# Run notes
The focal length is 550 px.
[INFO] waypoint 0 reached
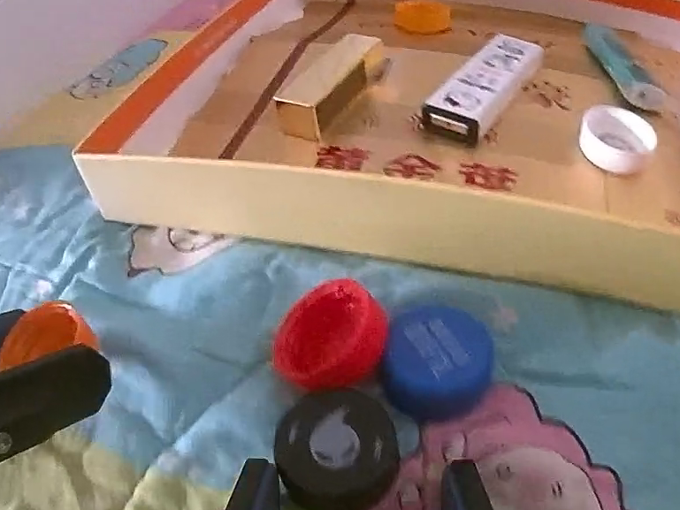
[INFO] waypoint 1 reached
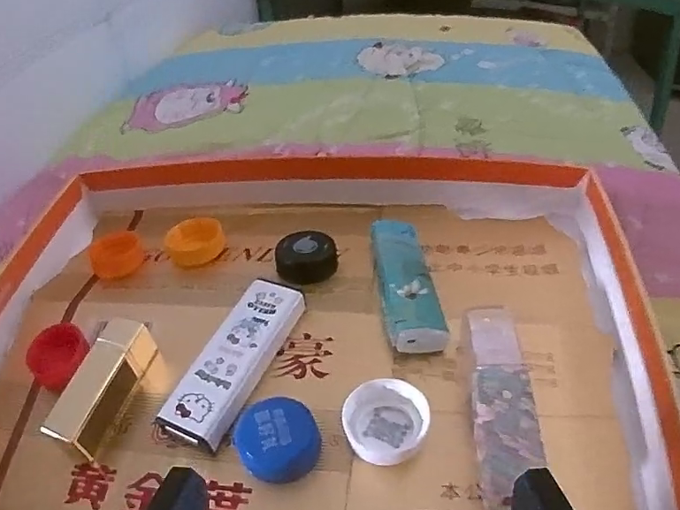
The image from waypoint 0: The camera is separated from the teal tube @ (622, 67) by 22 cm.
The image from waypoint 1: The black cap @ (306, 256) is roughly 3 cm across.
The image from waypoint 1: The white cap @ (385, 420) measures 3 cm across.
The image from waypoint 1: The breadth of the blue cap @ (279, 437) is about 3 cm.
